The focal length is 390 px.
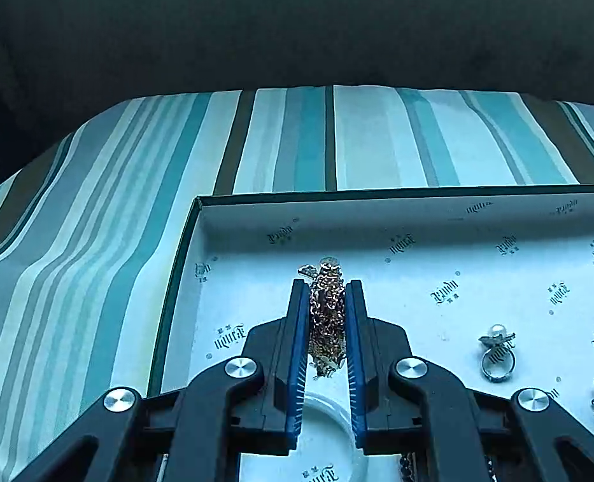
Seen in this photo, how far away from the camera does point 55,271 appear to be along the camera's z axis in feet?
0.820

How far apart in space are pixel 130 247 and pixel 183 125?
15.7 cm

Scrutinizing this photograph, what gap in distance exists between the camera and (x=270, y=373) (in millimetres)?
80

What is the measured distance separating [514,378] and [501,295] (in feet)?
0.177

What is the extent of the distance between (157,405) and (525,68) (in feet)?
2.454

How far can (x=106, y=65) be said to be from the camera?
590 millimetres

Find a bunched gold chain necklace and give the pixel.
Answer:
(326, 323)

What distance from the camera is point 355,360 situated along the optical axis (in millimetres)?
83

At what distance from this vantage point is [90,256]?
0.883ft

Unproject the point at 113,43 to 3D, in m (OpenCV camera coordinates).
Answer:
(-0.326, -0.328, 0.557)

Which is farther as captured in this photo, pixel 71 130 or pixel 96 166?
pixel 71 130

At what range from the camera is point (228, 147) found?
34.7cm

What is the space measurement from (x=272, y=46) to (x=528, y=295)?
1.756 feet

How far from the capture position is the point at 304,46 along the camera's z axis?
0.571m

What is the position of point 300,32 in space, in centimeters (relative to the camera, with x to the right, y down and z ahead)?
(0.2, -32.6, 55.2)

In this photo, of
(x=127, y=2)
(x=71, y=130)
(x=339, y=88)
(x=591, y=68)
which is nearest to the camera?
(x=339, y=88)

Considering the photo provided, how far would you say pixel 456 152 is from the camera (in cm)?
29.6

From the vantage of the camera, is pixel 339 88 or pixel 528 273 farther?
pixel 339 88
